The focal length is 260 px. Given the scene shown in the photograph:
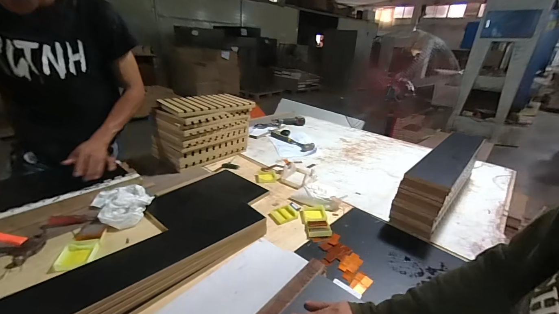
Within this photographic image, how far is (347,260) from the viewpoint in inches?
25.12

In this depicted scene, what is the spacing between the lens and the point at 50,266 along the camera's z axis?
582 millimetres

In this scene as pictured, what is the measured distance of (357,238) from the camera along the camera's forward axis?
71.7 centimetres

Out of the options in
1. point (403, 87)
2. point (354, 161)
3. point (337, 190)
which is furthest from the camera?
point (403, 87)

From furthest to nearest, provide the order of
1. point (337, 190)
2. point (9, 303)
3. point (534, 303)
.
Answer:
point (337, 190) → point (9, 303) → point (534, 303)

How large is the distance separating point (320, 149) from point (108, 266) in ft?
3.168

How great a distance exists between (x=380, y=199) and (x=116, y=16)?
1040mm

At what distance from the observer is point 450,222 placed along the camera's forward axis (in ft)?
2.595

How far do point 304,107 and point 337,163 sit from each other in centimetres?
171.4

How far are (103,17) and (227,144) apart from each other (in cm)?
58.5

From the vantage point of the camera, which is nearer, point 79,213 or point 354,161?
point 79,213

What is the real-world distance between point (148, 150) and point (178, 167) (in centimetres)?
20.9

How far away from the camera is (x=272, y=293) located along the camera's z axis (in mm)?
511

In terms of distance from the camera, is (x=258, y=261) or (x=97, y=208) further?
(x=97, y=208)

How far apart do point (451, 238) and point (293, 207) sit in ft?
1.467

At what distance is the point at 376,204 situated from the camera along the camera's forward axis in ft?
2.850

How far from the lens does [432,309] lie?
0.381 m

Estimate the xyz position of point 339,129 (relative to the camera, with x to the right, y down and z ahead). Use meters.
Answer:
(0.362, -0.165, 1.579)

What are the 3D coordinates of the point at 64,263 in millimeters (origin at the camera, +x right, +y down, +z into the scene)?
(-483, 240, 593)

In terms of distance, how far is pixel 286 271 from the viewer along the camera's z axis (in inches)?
22.16

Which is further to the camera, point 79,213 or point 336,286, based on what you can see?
point 79,213

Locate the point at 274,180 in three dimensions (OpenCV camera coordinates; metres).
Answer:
(-0.018, 0.090, 0.993)

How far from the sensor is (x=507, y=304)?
0.346m
